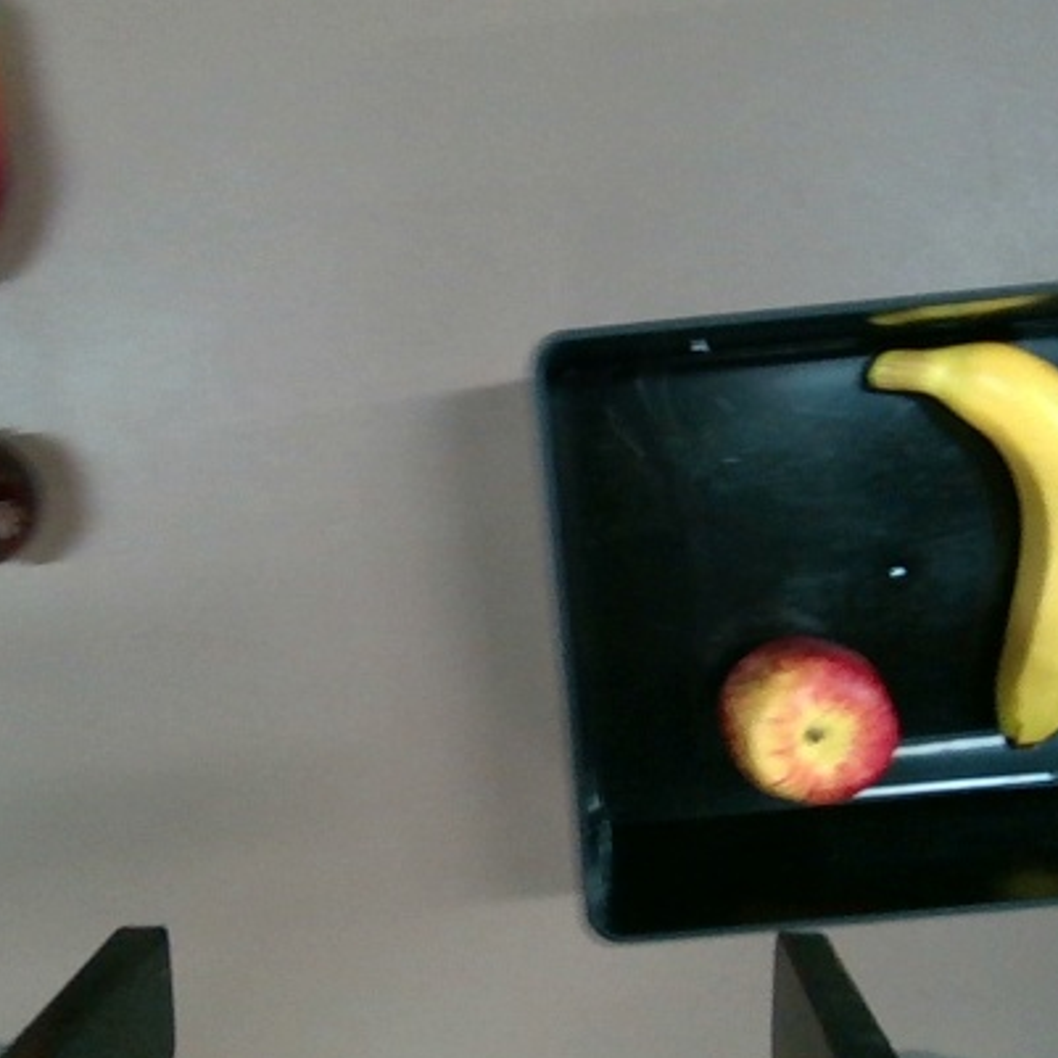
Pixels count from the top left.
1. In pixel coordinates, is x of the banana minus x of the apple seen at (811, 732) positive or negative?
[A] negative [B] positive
B
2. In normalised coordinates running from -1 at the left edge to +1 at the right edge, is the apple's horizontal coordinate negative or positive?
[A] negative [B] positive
B
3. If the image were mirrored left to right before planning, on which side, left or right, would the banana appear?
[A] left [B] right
A
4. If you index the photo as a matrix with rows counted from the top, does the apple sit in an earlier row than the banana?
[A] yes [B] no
B
